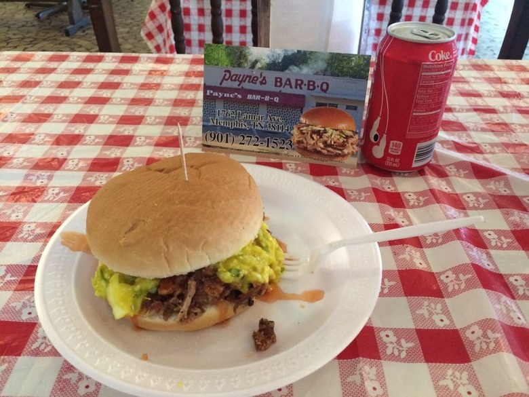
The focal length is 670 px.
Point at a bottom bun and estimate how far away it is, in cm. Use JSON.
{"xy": [194, 325], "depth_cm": 43.7}
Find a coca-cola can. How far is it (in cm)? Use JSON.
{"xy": [408, 95], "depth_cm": 52.8}
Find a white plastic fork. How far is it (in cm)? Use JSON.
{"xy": [378, 236], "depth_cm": 46.0}
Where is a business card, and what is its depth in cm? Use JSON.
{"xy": [285, 102], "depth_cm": 57.0}
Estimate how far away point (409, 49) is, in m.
0.52
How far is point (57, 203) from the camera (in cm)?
55.2
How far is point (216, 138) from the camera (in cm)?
60.3
